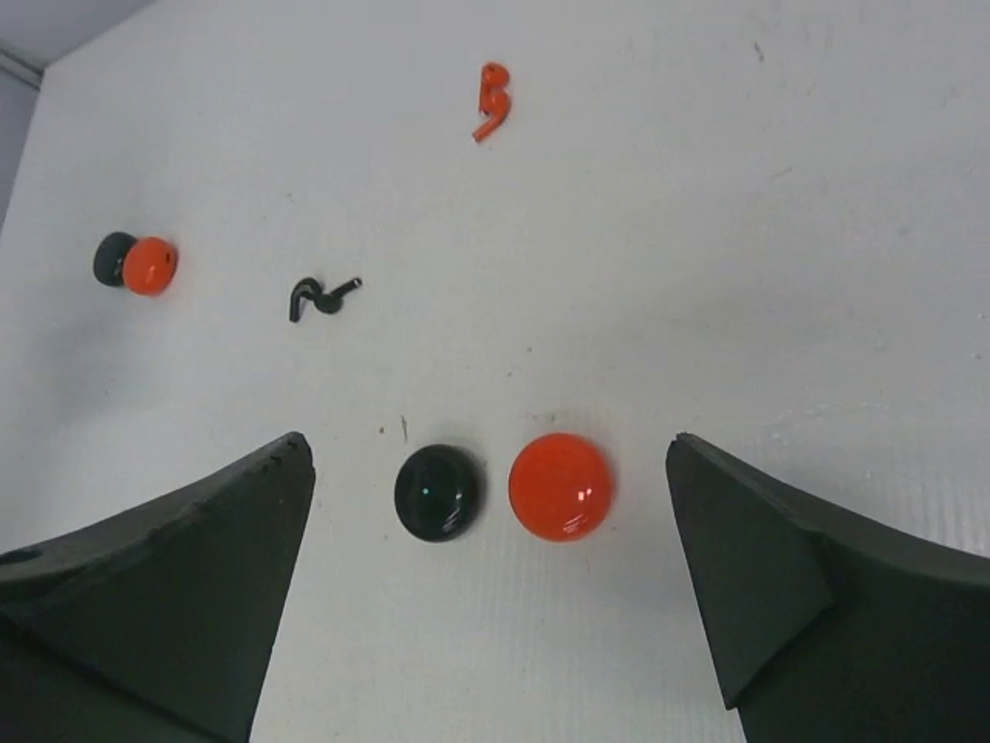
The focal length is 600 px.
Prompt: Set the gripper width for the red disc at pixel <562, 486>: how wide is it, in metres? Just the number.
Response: 0.047

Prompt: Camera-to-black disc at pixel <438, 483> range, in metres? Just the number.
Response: 0.297

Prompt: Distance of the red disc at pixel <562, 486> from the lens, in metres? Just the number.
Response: 0.266

